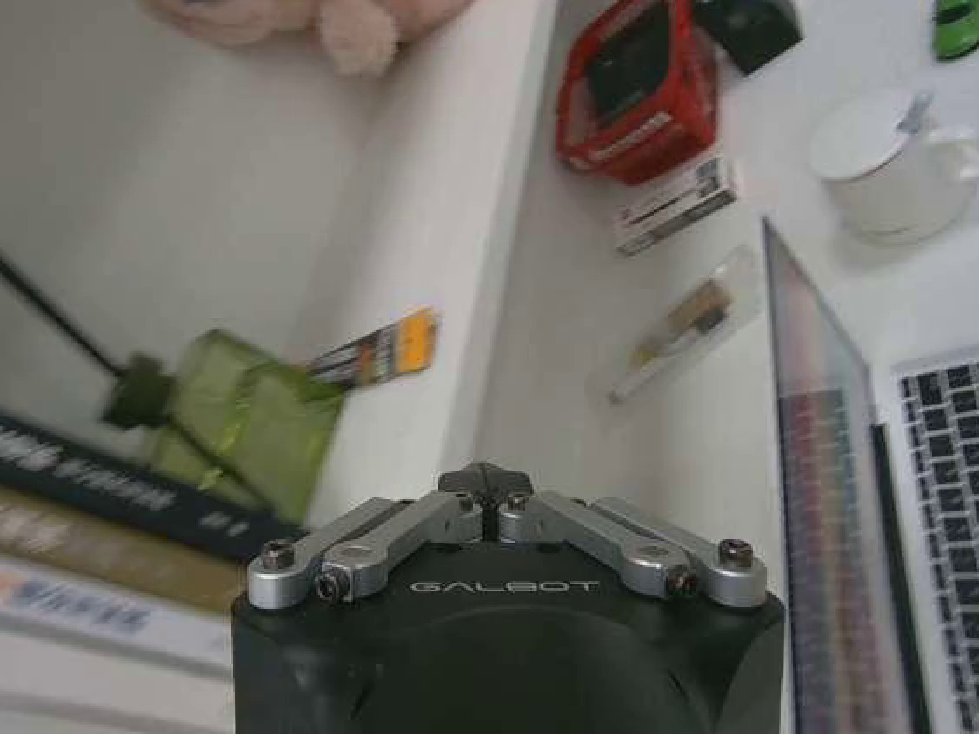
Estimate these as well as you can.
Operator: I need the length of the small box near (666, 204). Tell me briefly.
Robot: The length of the small box near (666, 204) is about 14.7 cm.
